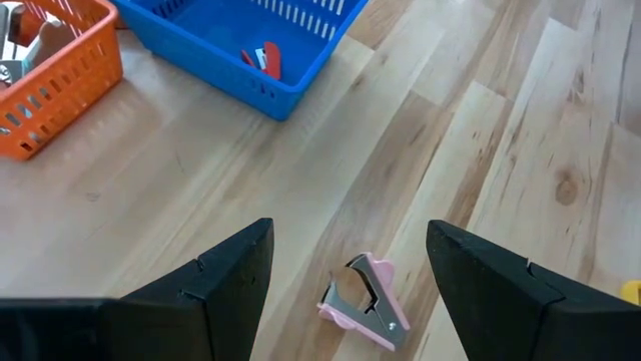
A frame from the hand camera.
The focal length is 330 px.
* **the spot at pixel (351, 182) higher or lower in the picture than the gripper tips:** Higher.
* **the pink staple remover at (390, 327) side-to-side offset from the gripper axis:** Right by 3.0 cm.
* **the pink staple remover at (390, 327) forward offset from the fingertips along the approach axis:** 5.8 cm.
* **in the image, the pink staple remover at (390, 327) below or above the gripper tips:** Below.
